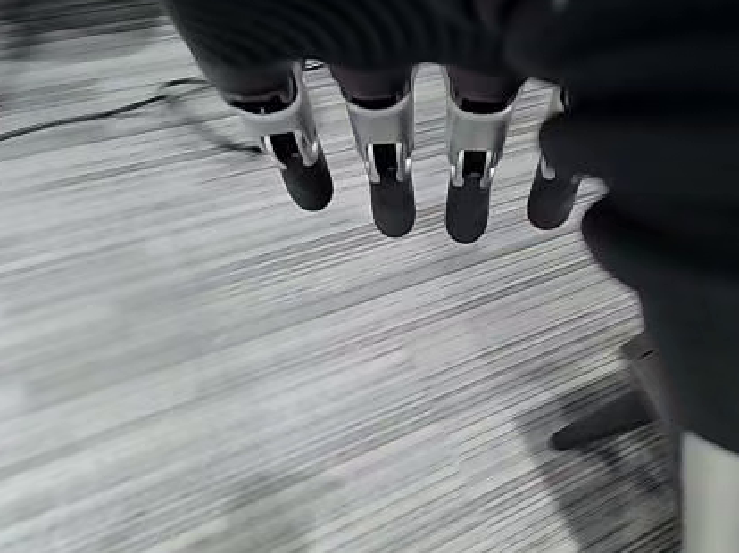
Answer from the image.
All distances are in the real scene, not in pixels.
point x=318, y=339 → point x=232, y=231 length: 16.8 cm
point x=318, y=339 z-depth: 64.2 cm
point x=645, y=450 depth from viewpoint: 62.4 cm
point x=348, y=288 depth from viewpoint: 67.1 cm
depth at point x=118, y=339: 62.6 cm
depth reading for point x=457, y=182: 17.5 cm
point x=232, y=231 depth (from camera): 69.1 cm
